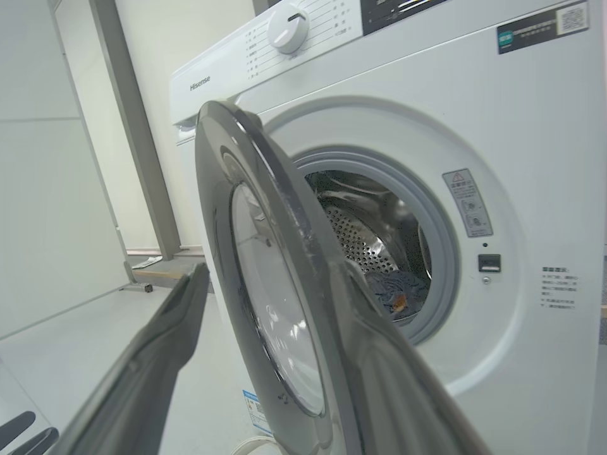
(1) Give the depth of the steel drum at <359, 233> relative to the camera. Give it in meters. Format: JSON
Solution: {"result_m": 0.862}
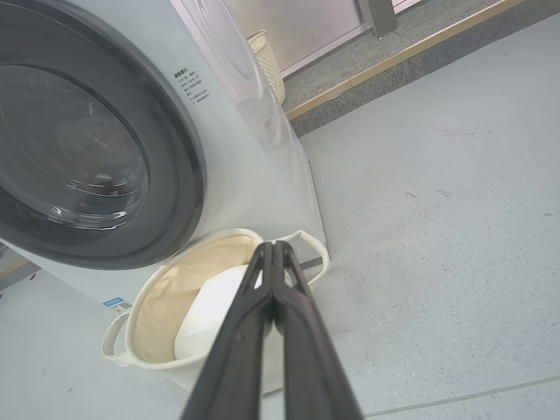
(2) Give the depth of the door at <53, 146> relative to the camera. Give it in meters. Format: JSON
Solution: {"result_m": 0.465}
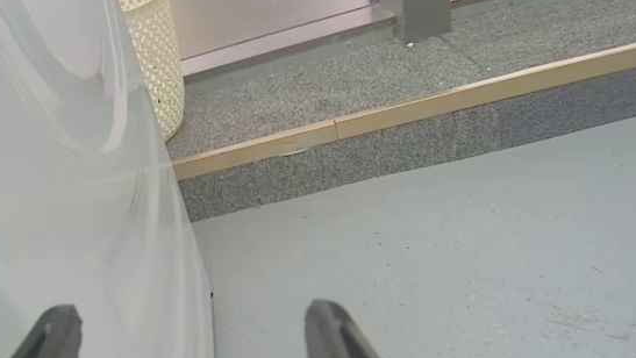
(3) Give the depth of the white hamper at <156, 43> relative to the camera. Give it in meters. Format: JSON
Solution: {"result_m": 0.841}
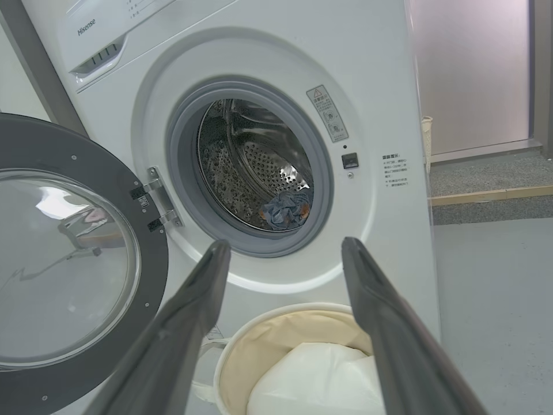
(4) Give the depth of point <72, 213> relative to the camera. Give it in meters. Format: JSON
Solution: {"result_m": 0.465}
